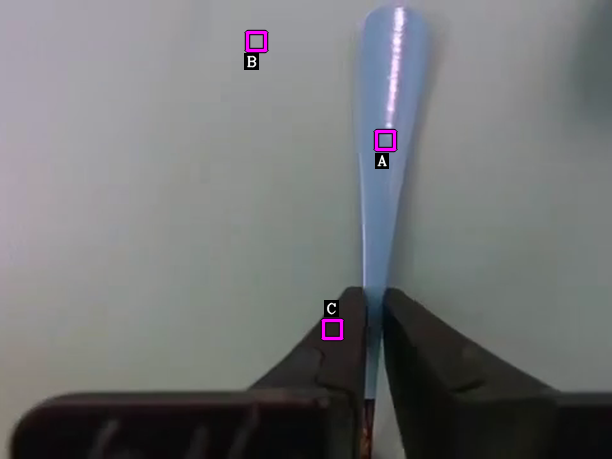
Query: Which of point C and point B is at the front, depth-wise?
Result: point C
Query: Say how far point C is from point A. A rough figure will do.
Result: 5 centimeters
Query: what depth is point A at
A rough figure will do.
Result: 10 centimeters
